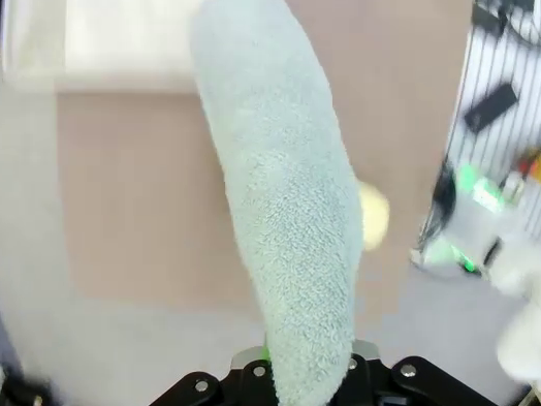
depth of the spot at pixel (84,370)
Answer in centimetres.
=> 192.4
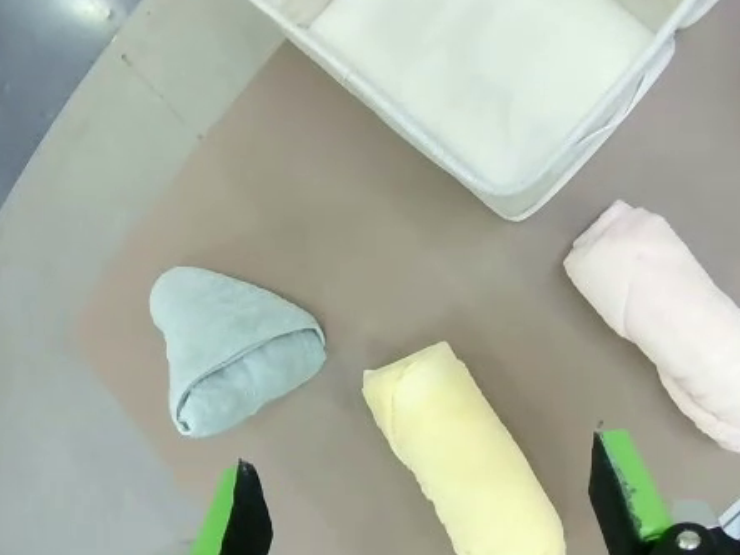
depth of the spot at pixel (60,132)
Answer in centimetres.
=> 172.9
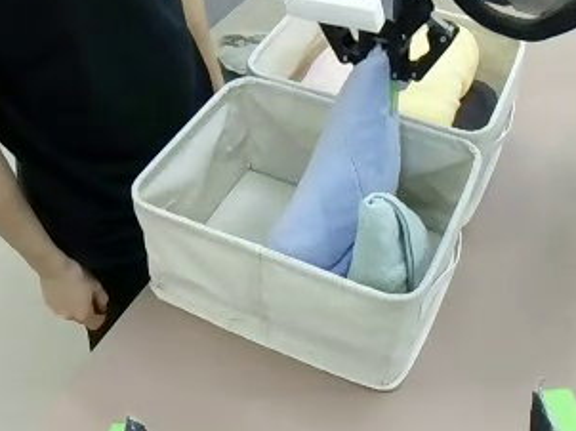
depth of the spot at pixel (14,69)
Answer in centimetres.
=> 67.4
